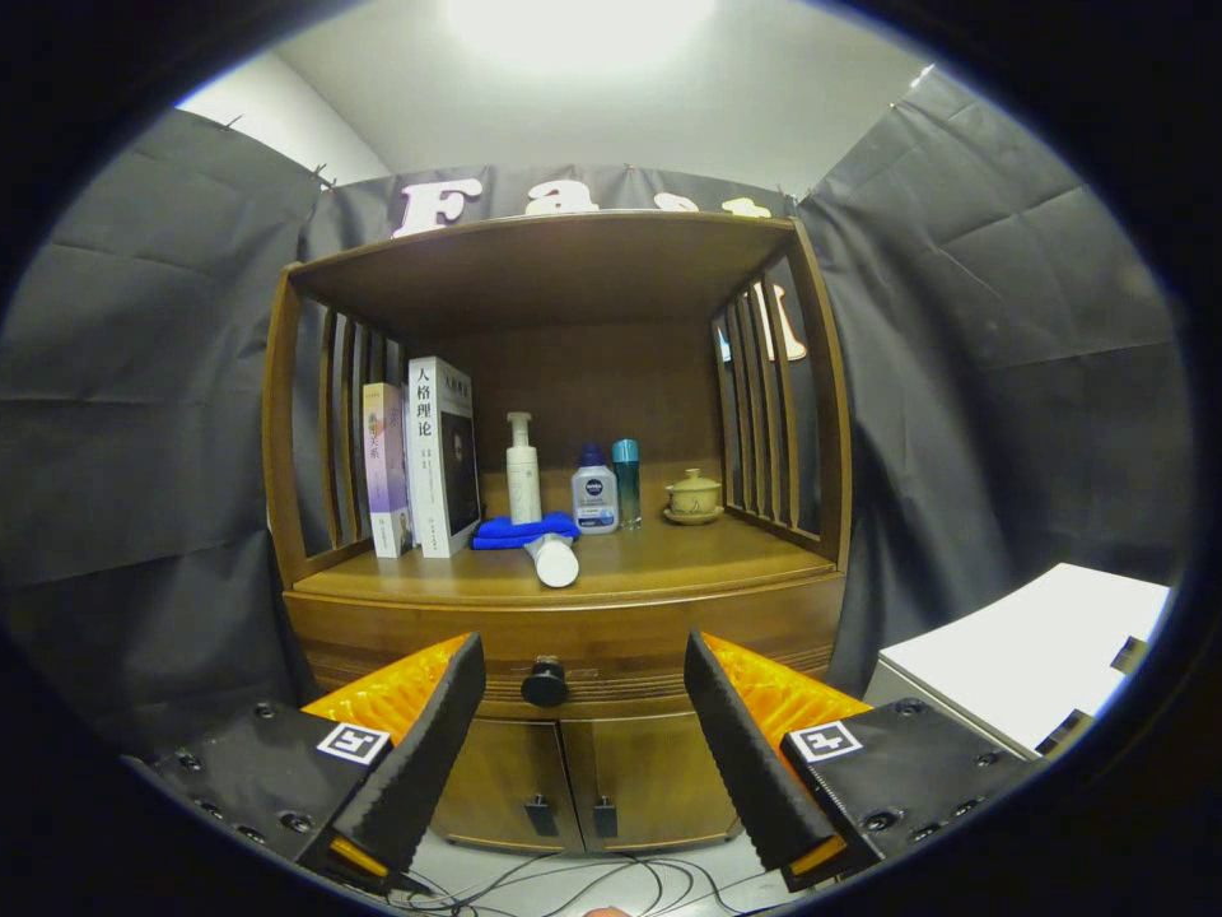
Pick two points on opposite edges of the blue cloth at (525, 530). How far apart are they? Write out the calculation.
Physical size ≈ 12.9 cm
Edge pixels: (475, 535), (576, 526)
Size in pixels = sqrt((576 - 475)^2 + (535 - 526)^2) = 101 px
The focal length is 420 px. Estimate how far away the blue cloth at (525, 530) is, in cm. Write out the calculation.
Distance from the camera = focal length * physical size / size in pixels = 420 * 12.9 / 101 = 53.6 cm
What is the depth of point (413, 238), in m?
0.33
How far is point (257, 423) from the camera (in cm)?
73.4
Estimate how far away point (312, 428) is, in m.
0.80
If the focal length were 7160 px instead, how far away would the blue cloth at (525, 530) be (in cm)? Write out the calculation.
Distance from the camera = focal length * physical size / size in pixels = 7160 * 12.9 / 101 = 914.5 cm
